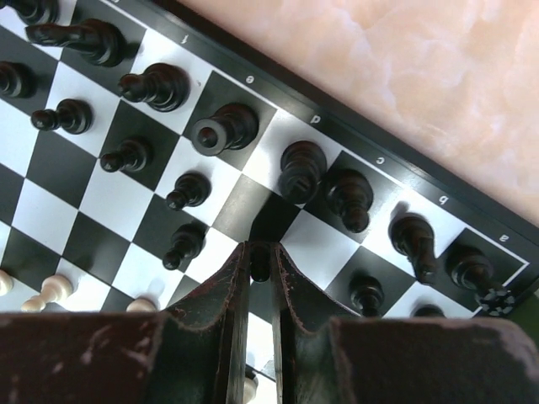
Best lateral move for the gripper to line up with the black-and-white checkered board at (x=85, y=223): left.
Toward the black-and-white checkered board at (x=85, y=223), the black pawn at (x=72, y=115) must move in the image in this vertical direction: down.
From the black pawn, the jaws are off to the right as seen in the photo.
